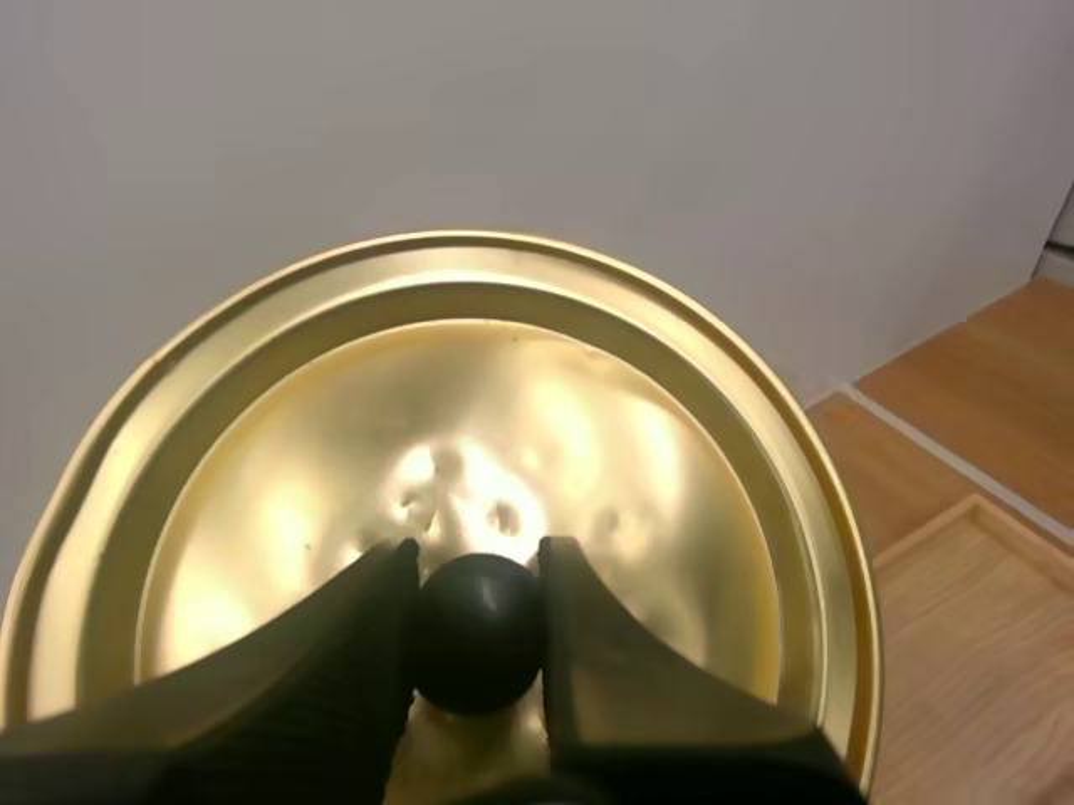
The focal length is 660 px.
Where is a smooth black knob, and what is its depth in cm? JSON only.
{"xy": [475, 633], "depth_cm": 11.2}
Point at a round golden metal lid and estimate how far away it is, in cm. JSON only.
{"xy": [464, 393], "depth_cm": 15.2}
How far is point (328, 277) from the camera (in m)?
0.150
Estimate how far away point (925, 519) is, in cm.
49.3
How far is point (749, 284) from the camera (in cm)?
44.5
